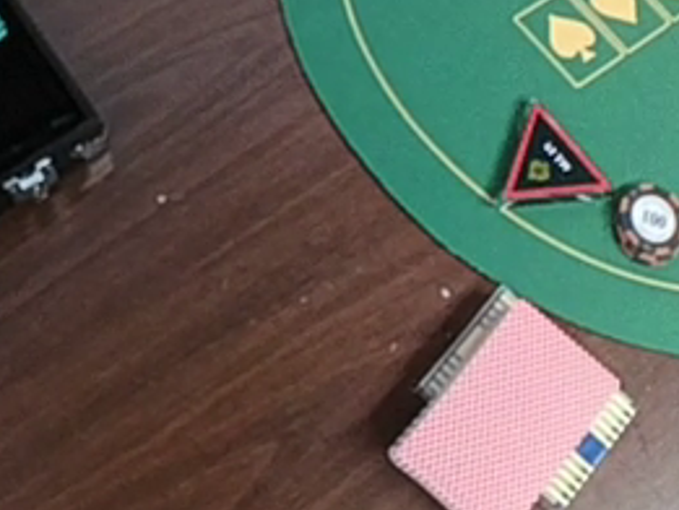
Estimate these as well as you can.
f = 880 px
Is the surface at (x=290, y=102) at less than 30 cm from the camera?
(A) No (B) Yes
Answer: A
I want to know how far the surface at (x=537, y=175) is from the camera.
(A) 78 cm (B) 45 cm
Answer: B
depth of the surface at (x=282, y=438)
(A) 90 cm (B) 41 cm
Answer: B
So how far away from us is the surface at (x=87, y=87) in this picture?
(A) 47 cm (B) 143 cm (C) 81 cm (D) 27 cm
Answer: A
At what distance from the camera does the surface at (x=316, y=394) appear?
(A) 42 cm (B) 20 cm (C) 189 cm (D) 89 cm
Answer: A
